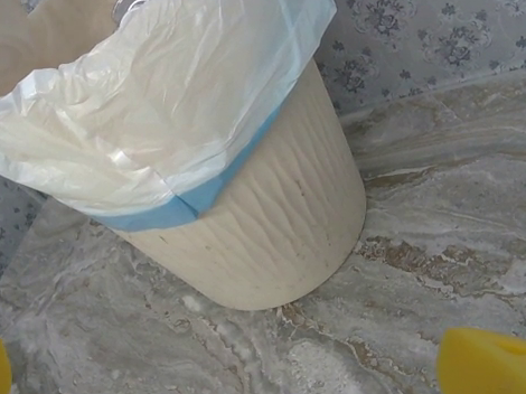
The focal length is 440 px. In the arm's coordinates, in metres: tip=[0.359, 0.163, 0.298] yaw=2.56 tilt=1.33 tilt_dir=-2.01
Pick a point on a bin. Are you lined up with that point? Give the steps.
Bin: at (252, 209)
Where the gripper would land if lowered straight down: below the picture
Offset right in the picture ≈ -0.046 m
Offset up in the picture ≈ 0.172 m
Picture right, in the arm's axes = (cos(yaw), sin(yaw)) = (cos(2.56), sin(2.56)) = (-0.836, 0.549)
Picture up, in the arm's axes = (-sin(yaw), cos(yaw)) = (-0.549, -0.836)
Move = offset right × picture right + offset up × picture up = -0.046 × (-0.836, 0.549) + 0.172 × (-0.549, -0.836) = (-0.056, -0.169) m
New position = tip + move = (0.359, 0.163) + (-0.056, -0.169) = (0.303, -0.006) m
Distance to move = √((-0.056)² + (-0.169)²) = 0.178 m
Lined up (within 0.02 m)? 0.178 ≥ 0.02, so no
